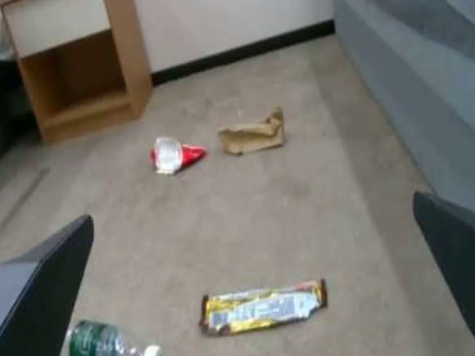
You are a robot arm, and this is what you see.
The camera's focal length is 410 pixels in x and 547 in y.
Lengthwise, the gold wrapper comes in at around twenty-one centimetres.
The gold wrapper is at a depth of sixty-six centimetres.
